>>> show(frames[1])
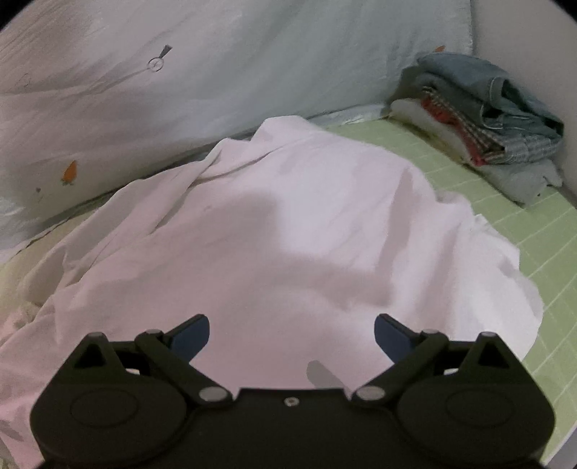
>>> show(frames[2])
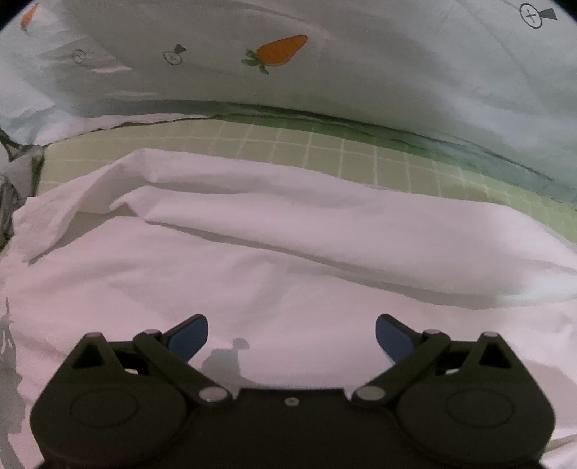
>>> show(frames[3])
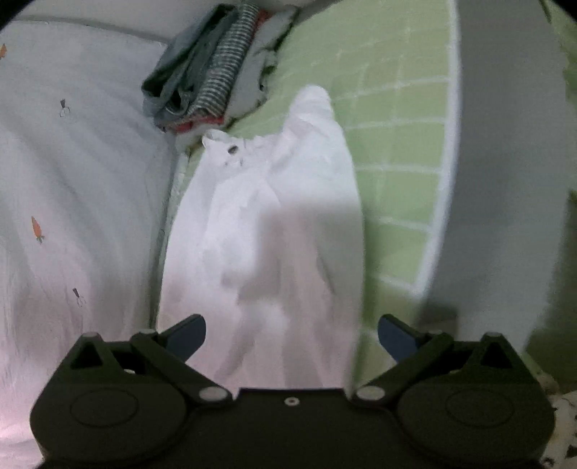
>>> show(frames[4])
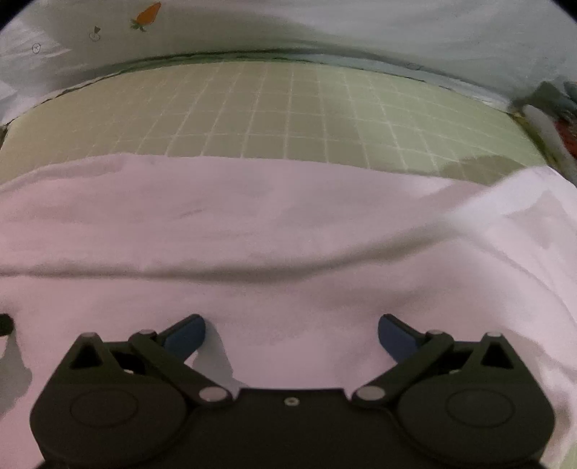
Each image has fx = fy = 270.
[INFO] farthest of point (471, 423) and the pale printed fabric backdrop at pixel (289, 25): the pale printed fabric backdrop at pixel (289, 25)
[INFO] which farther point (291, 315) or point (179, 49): point (179, 49)
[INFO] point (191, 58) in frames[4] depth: 32.4 centimeters
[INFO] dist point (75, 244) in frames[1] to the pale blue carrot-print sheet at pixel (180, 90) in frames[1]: 29.3 centimeters
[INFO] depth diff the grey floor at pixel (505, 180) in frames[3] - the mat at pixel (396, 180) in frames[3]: -6.5 centimeters
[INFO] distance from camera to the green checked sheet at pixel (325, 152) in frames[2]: 28.1 centimeters
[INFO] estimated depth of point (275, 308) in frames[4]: 14.3 centimeters
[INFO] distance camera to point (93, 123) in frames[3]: 46.0 centimeters
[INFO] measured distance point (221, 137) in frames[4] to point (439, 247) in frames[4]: 19.6 centimeters
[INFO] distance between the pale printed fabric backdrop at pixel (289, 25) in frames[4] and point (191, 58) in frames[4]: 16.3 centimeters
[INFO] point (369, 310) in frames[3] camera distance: 19.2 centimeters
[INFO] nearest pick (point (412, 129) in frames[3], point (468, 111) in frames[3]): point (468, 111) in frames[3]
